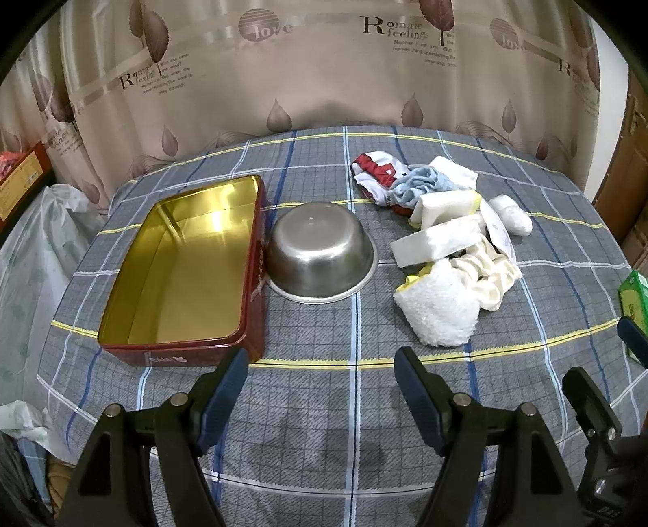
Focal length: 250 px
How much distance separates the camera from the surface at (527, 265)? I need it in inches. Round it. Around 9 in.
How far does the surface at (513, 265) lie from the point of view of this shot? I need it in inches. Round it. That's 8 in.
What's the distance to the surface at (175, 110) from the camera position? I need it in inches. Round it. Estimated at 16 in.
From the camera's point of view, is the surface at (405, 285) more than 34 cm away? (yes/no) No.
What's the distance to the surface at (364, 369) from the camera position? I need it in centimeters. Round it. Maybe 19 cm.
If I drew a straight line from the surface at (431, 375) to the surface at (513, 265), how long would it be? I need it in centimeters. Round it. Around 21 cm, point to point.
